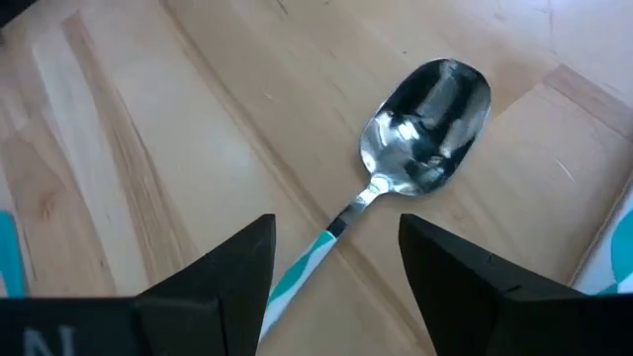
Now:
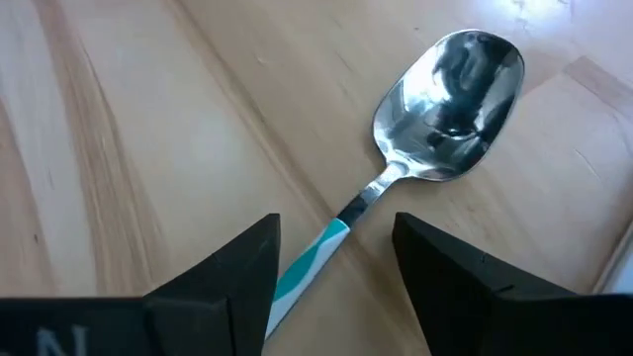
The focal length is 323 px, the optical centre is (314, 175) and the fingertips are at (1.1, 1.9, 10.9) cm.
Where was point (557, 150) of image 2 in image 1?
[536, 158]
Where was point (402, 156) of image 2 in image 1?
[383, 175]
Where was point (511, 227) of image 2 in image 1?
[493, 232]
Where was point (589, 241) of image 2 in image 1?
[566, 243]
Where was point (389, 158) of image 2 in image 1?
[373, 175]
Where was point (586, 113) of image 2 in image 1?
[564, 119]
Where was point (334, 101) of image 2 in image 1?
[329, 125]
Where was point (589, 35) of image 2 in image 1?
[570, 42]
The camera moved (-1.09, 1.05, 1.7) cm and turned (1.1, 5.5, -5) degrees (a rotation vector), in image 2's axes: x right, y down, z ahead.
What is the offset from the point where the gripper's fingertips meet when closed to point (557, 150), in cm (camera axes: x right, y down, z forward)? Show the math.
Same point in image 1: (536, 158)
Lens distortion: small
Without the rotation = (536, 158) rotated by (-1.1, -5.5, 5) degrees = (493, 182)
Parallax in x = 493 - 557 = -64 px
Pixels from centre = 493 - 314 = 179 px
Depth = (focal length × move right - pixels from centre × move ahead) / parallax = (323 × (-1.09) - 179 × 1.7) / (-64) = (-352.07 - 304.3) / (-64) = -656.37 / (-64) = 10.3 cm
Right of the camera = (x - centre x) × depth / focal length = (557 - 314) × 10.3 / 323 = 7.7 cm
Down from the camera = (y - centre y) × depth / focal length = (150 - 175) × 10.3 / 323 = -0.8 cm
Offset = (right, down, depth) - fingertips = (7.7, -0.8, 10.3) - (1.1, 1.9, 10.9) = (6.6, -2.7, -0.6) cm
Between the fingers? no
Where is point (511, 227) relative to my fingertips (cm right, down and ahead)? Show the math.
Same point in image 1: (493, 232)
Lens distortion: small
Without the rotation = (493, 232) rotated by (-1.1, -5.5, 5) degrees = (449, 249)
Parallax in x = 449 - 511 = -62 px
Pixels from centre = 449 - 314 = 135 px
Depth = (focal length × move right - pixels from centre × move ahead) / parallax = (323 × (-1.09) - 135 × 1.7) / (-62) = (-352.07 - 229.5) / (-62) = -581.57 / (-62) = 9.4 cm
Right of the camera = (x - centre x) × depth / focal length = (511 - 314) × 9.4 / 323 = 5.7 cm
Down from the camera = (y - centre y) × depth / focal length = (227 - 175) × 9.4 / 323 = 1.5 cm
Offset = (right, down, depth) - fingertips = (5.7, 1.5, 9.4) - (1.1, 1.9, 10.9) = (4.6, -0.4, -1.5) cm
Between the fingers? maybe
